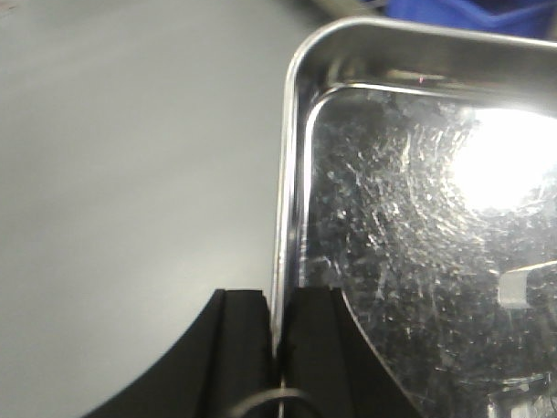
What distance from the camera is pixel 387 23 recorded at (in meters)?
0.165

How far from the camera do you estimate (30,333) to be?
1.209 m

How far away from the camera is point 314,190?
0.152m

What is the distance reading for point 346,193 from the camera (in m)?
0.148

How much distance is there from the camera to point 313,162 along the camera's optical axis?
0.157 metres

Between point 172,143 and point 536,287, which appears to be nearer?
point 536,287

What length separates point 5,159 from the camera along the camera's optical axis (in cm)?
148.5

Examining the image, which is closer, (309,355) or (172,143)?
(309,355)

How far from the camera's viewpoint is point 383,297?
5.61 inches

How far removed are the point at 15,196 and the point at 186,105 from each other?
1.981 feet

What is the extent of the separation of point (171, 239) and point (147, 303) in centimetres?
19.0

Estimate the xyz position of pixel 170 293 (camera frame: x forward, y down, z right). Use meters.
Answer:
(1.256, 0.232, -0.298)

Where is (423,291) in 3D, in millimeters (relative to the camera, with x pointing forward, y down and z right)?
(145, 26, 45)

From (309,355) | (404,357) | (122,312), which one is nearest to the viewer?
(309,355)

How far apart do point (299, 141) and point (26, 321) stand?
1.287 metres

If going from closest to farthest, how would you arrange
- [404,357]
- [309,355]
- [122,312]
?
[309,355] → [404,357] → [122,312]

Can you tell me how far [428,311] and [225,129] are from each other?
138.6 centimetres

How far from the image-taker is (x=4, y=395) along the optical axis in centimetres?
113.5

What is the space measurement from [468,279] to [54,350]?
1.282 m

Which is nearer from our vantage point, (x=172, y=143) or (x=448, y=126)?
(x=448, y=126)

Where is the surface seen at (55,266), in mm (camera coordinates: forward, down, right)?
(1285, 161, -631)

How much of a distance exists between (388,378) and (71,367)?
1.269m

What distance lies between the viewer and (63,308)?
1236mm
